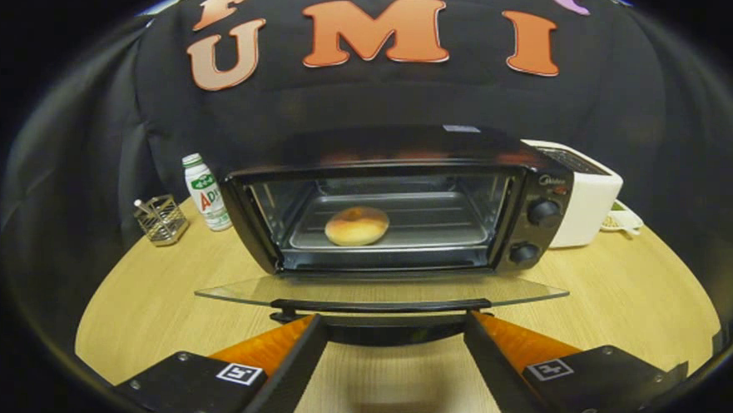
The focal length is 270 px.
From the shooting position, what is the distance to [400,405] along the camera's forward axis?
0.18 m

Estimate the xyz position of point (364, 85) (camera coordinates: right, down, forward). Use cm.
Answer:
(-1.2, -37.0, 65.7)

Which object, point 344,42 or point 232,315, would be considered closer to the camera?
point 232,315

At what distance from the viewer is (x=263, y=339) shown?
0.372 feet

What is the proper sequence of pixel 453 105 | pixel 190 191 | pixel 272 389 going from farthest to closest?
pixel 453 105 > pixel 190 191 > pixel 272 389

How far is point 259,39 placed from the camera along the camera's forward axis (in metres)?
0.59

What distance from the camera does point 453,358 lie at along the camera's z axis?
22.5 centimetres

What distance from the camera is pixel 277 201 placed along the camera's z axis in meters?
0.33

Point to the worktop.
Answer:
(138, 306)

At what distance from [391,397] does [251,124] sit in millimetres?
850

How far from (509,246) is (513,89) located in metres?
0.58

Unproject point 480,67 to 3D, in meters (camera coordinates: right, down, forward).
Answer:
(0.283, -0.428, 0.576)

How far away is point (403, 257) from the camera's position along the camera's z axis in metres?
0.32

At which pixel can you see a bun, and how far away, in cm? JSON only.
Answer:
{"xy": [357, 225], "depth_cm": 32.1}

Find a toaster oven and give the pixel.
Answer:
[395,197]

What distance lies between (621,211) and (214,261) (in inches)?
34.41

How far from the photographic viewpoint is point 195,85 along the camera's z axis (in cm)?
68.0

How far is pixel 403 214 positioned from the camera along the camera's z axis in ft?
1.25

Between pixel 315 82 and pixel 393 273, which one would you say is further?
pixel 315 82

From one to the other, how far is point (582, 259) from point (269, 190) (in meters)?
0.48
